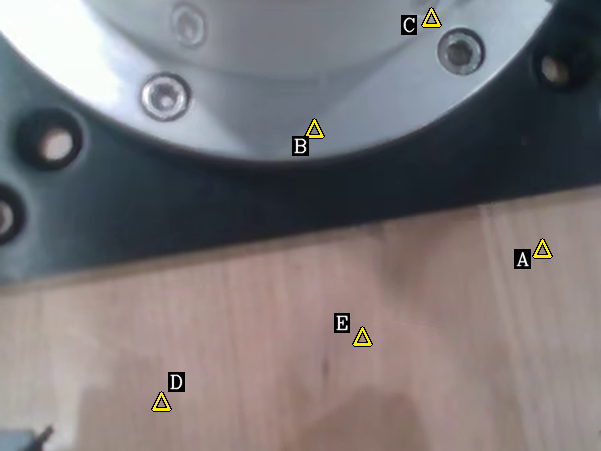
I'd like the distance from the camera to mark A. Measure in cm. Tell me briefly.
From the lens, mark A is about 19 cm away.
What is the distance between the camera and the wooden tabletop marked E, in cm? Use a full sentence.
The wooden tabletop marked E sits 18 cm from the camera.
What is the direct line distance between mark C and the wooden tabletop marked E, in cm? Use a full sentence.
In the real scene, mark C and the wooden tabletop marked E are separated by 8 cm, point to point.
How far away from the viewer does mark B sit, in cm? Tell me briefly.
The depth of mark B is 16 cm.
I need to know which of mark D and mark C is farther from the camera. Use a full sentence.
Of the pair mark D and mark C, the one farther out is mark D.
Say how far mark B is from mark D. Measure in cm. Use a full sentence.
Measured in 3D, the distance from mark B to mark D is 6 cm.
